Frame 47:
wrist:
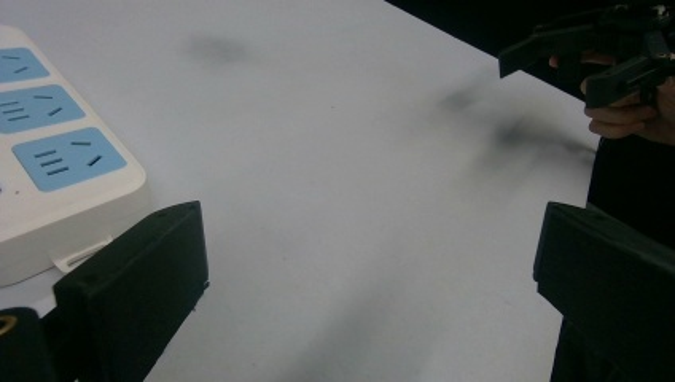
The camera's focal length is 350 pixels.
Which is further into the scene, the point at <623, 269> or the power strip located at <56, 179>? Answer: the power strip located at <56, 179>
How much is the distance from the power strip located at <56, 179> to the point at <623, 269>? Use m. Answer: 0.192 meters
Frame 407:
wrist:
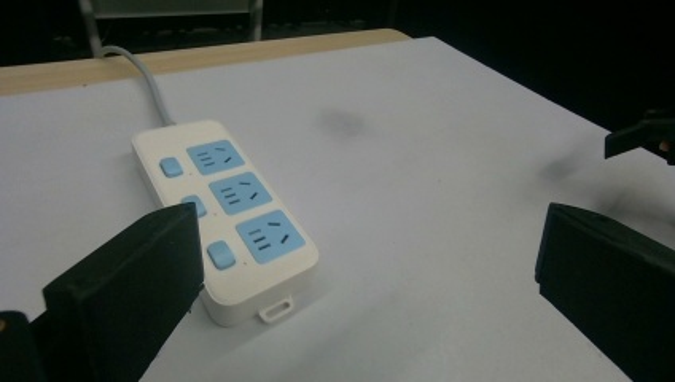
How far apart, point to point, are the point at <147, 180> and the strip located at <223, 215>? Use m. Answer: 0.074 meters
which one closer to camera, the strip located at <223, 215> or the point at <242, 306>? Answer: the point at <242, 306>
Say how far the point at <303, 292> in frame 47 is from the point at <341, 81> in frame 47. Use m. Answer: 0.233 meters
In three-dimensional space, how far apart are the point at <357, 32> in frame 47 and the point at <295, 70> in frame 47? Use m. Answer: 0.160 meters
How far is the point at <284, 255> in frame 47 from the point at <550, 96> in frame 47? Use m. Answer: 0.471 meters
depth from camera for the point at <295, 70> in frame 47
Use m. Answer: 0.332 meters
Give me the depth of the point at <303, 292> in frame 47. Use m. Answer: 0.174 meters
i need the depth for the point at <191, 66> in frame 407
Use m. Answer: 0.445 meters
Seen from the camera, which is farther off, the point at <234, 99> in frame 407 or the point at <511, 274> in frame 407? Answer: the point at <234, 99> in frame 407
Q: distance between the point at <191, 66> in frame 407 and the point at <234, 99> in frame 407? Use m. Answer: 0.122 meters
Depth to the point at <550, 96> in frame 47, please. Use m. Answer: 0.482 meters
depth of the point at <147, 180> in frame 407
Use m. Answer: 0.250 meters
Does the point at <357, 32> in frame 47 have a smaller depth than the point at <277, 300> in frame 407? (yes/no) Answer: no
